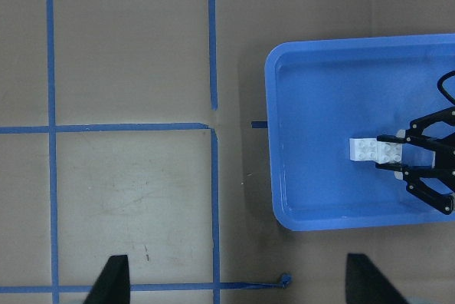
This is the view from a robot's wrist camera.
sideways move needed to align with the tray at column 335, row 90? Right 16.9 centimeters
Should the gripper go up or down in the onboard camera view so it's aimed squarely at the tray? Up
